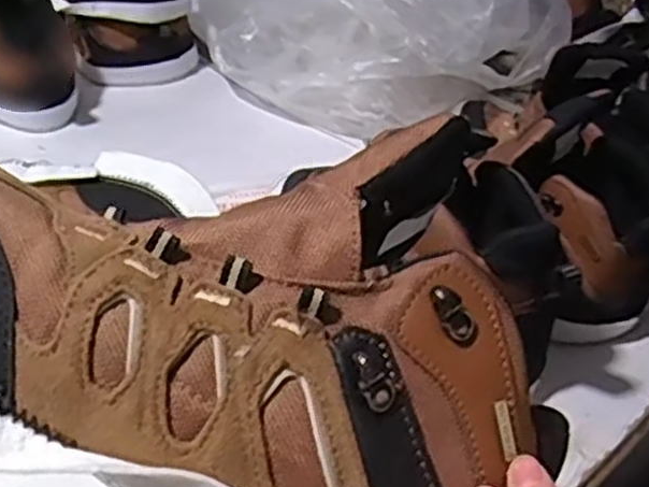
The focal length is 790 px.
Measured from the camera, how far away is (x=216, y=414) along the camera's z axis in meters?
0.24

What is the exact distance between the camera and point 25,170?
623 mm

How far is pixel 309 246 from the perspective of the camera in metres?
0.26

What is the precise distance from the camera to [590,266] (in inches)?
22.55

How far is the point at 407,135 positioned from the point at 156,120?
75.4cm

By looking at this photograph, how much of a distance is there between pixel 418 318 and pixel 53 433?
0.12 metres

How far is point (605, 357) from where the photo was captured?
23.90 inches

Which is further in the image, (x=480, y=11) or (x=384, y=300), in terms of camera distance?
(x=480, y=11)

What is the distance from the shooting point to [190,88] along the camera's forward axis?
3.359 feet

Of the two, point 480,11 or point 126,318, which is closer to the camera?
point 126,318

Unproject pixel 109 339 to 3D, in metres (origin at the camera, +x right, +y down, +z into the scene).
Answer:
(-0.064, 0.029, 0.240)

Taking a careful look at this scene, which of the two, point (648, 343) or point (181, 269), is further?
point (648, 343)

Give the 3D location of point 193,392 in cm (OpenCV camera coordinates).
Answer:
(-3.9, 4.4, 24.0)

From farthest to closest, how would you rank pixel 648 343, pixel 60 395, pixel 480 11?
pixel 480 11 > pixel 648 343 > pixel 60 395

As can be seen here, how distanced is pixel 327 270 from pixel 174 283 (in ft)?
0.16

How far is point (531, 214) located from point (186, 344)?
341mm

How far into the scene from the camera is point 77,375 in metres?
0.24

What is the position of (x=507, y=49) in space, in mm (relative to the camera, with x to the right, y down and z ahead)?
(196, -207, 841)

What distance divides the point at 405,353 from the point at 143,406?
82 mm

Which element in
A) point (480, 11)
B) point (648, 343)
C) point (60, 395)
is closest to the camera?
point (60, 395)

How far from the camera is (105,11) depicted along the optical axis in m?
0.92

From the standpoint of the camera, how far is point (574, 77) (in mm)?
699

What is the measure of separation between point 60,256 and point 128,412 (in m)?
0.05
